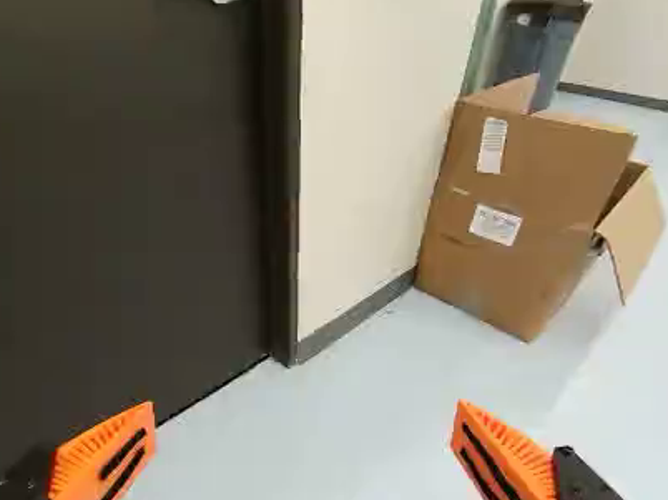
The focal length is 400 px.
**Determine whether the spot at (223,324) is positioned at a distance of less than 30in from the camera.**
No

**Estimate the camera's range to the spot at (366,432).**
It's roughly 99.1cm from the lens.

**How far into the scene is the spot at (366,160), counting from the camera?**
It's roughly 112.3cm from the lens.

